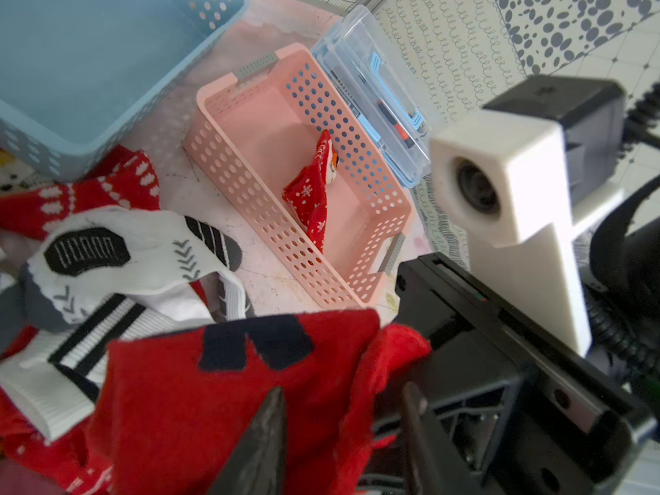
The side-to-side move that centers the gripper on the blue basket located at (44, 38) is twenty-nine centimetres to the left.
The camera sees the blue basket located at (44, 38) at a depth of thirty-one centimetres.
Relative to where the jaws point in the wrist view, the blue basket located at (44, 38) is ten centimetres up.
